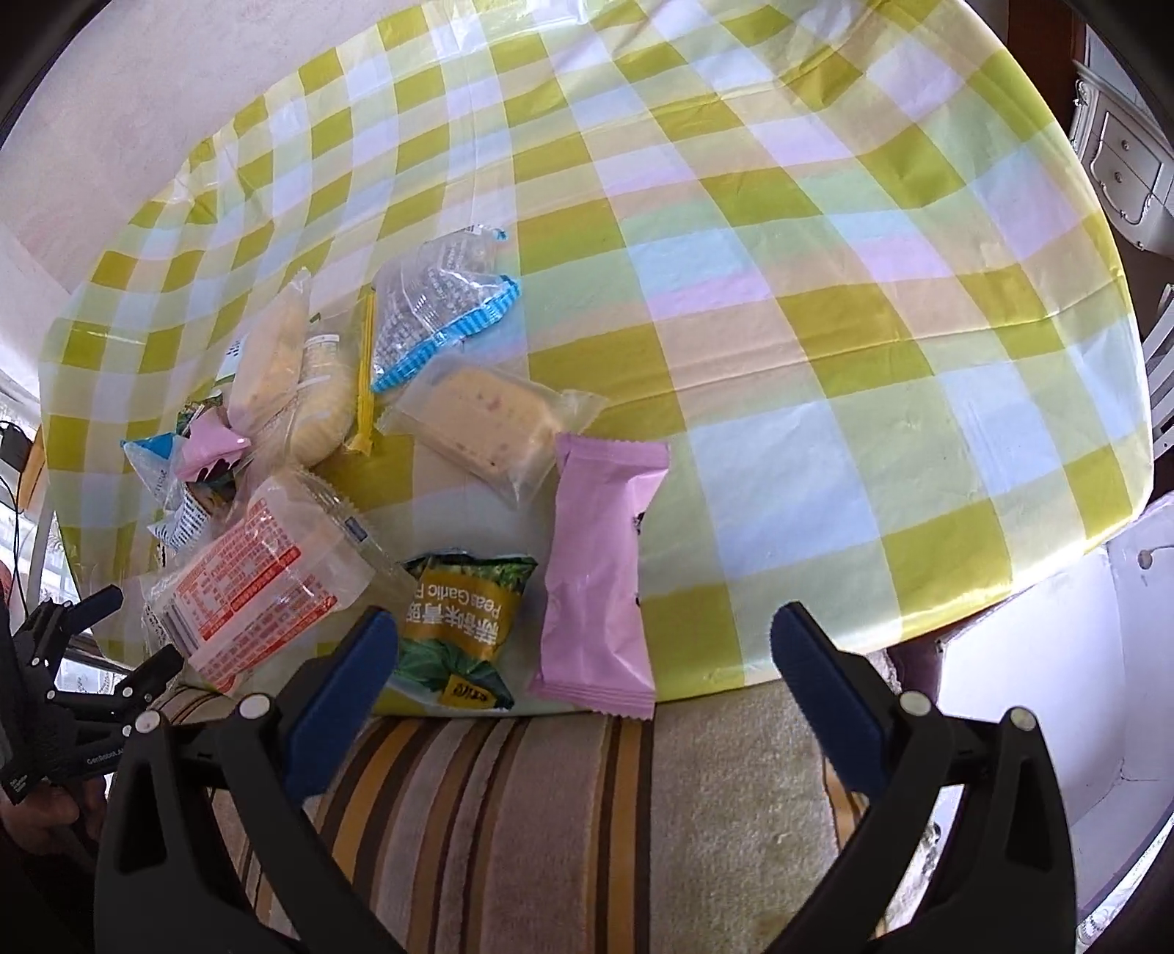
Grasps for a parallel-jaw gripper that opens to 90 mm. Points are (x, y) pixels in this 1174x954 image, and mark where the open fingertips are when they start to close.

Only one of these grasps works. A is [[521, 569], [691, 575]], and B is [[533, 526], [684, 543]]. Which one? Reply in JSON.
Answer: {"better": "B", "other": "blocked"}

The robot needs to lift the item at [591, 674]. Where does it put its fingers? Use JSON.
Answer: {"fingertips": [[538, 525], [681, 582]]}

